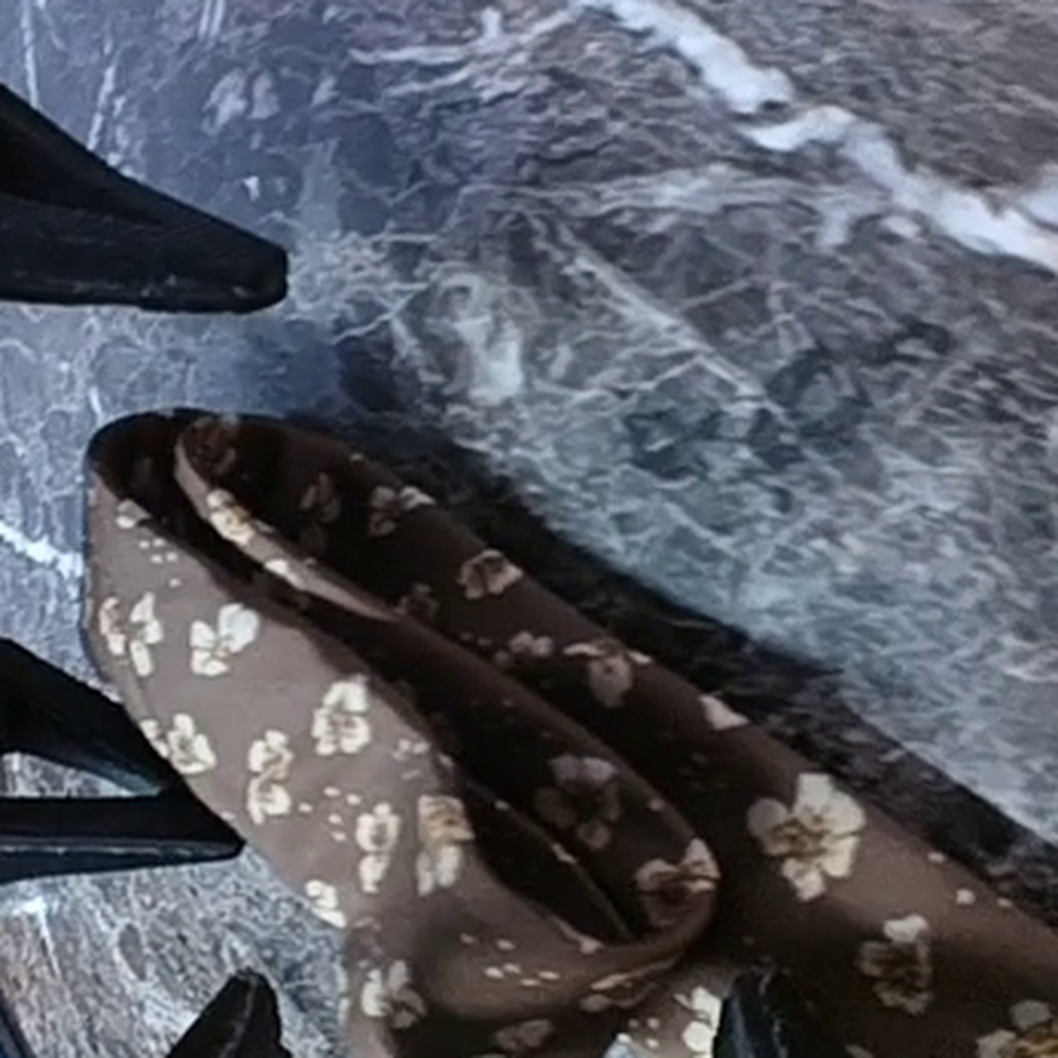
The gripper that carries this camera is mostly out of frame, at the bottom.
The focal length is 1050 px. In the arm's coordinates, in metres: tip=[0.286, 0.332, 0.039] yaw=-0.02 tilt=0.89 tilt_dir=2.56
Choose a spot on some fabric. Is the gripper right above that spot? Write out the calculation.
Fabric: at (550, 843)
Where the gripper would land: (502, 1026)
Offset right in the picture: about -0.001 m
Offset up in the picture: about 0.018 m
Picture right, in the arm's axes = (cos(yaw), sin(yaw)) = (cos(-0.02), sin(-0.02)) = (1.000, -0.020)
Picture up, in the arm's axes = (-sin(yaw), cos(yaw)) = (0.020, 1.000)
Move = offset right * picture right + offset up * picture up = -0.001 * (1.000, -0.020) + 0.018 * (0.020, 1.000) = (-0.001, 0.018) m
Goal = tip + move = (0.286, 0.332) + (-0.001, 0.018) = (0.285, 0.350) m
Length of the move = sqrt((-0.001)^2 + 0.018^2) = 0.018 m
Lined up (within 0.02 m)? 0.018 < 0.02, so yes
